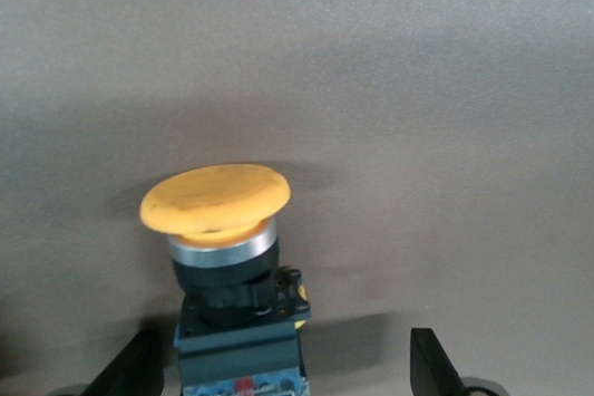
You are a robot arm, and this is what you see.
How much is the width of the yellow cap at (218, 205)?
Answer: 4 centimeters
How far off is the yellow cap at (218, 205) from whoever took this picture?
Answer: 11 centimeters
